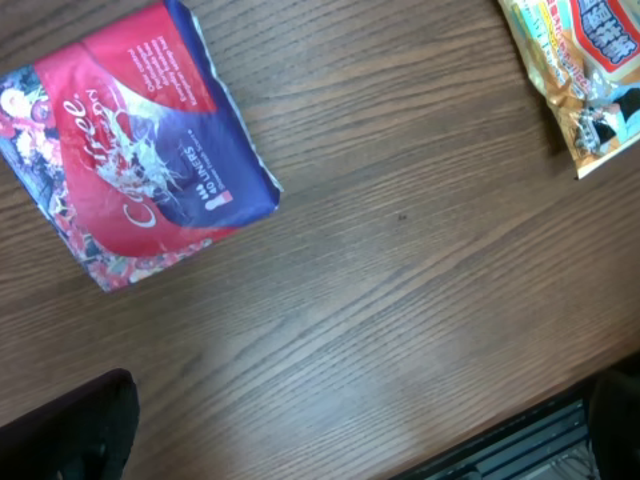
[request] Tell me the distance from the viewpoint to point x=267, y=30.
[reply] 29.6 cm.
[request] hey which is further back, point x=150, y=162 or point x=4, y=183
[reply] Point x=4, y=183 is further away.
[request] Where along the depth axis is point x=92, y=395, counting from the camera?
[reply] 8.5 cm or so.
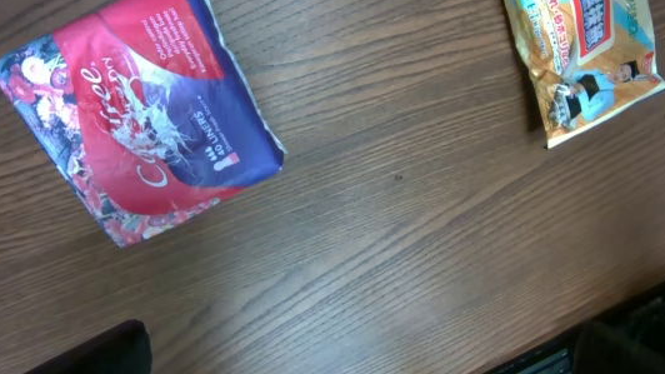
[request] Tell me the distance from the viewpoint to point x=645, y=233.
[reply] 42.4 cm.
[request] hey which is further back, point x=601, y=153 or point x=35, y=63
[reply] Point x=601, y=153 is further away.
[request] Where along the depth axis is point x=636, y=197, counting from the camera?
[reply] 41.0 cm or so.
